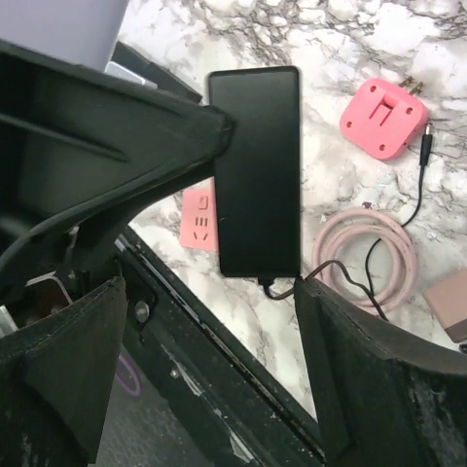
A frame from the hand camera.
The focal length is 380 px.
Moving at the same steady speed straight from the camera, which could the gripper reach last, the pink wall socket or the black block at (255,185)?
A: the pink wall socket
B: the black block
A: the pink wall socket
If an ultrasonic sensor beside the lens pinged both, which echo would return last: the pink wall socket or the black block at (255,185)?
A: the pink wall socket
B: the black block
A: the pink wall socket
